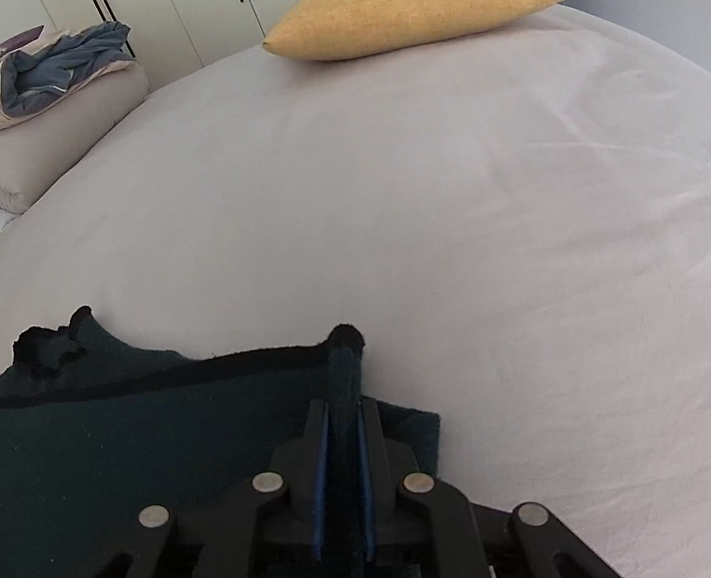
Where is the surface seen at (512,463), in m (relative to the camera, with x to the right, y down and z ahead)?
(0.052, 0.056, 0.105)

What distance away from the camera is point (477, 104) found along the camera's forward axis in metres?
0.271

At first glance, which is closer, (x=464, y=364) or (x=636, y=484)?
(x=636, y=484)

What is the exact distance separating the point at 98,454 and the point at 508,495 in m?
0.176

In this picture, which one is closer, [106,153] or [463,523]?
[463,523]

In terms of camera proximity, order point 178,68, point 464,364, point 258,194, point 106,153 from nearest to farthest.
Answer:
1. point 464,364
2. point 258,194
3. point 106,153
4. point 178,68

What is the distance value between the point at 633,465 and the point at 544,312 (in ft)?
0.231

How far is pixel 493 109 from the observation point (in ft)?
0.855

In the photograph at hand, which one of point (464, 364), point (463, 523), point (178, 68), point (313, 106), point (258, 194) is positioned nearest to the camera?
point (463, 523)

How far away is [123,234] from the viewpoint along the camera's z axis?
1.017ft

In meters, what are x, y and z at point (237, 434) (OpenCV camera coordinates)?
(-0.045, 0.055, 0.130)

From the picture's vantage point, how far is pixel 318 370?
5.55 inches

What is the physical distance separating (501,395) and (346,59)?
47.7cm

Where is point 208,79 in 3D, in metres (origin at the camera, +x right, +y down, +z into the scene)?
(-0.372, -0.549, 0.808)

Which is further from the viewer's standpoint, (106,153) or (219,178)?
(106,153)

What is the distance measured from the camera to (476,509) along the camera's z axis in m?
0.068

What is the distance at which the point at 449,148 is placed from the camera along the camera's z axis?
23.4cm

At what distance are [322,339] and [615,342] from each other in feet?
0.401

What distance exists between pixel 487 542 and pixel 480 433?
0.189ft

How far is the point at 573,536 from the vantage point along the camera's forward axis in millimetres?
52

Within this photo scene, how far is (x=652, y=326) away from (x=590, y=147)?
14.3cm

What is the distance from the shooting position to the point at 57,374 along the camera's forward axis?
18.8 cm

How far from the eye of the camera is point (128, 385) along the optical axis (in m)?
0.160
